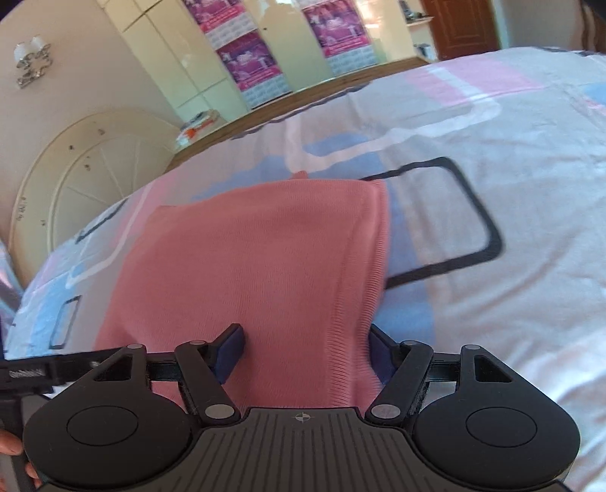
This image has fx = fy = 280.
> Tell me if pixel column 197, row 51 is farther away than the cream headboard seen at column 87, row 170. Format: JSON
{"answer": true}
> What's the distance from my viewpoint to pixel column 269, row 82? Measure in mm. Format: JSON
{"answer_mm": 1954}
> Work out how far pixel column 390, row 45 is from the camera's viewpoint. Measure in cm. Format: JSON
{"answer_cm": 168}
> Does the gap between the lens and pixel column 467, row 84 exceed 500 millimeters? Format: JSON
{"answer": false}
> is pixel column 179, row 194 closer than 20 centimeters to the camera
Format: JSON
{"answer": false}
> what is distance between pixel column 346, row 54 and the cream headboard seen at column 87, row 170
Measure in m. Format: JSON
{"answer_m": 1.99}
